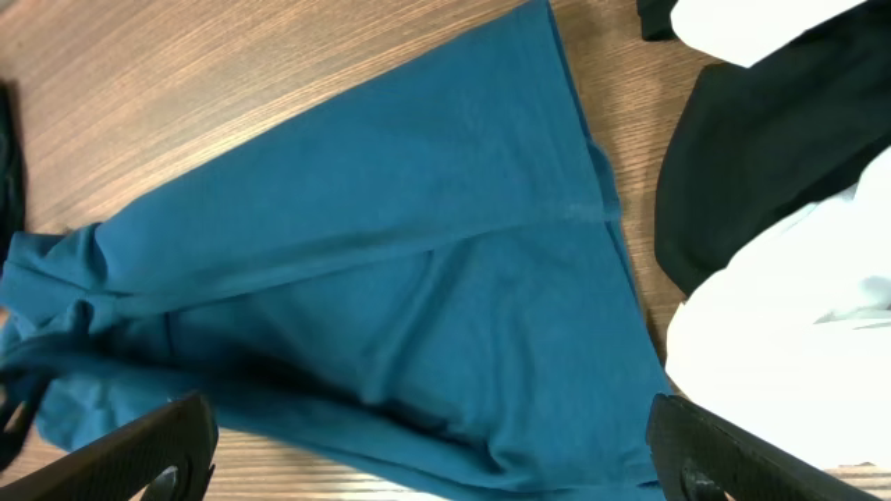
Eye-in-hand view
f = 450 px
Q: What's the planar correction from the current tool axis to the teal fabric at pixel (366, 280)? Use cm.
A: 6.1 centimetres to the left and 10.1 centimetres down
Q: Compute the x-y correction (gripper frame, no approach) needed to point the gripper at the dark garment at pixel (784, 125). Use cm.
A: 16.7 centimetres to the right and 3.5 centimetres up
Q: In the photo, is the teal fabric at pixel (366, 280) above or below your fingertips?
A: Above
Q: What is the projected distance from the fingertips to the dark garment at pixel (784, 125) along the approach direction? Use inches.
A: Approximately 6.0 inches
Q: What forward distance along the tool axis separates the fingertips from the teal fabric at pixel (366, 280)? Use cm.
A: Approximately 24.5 centimetres
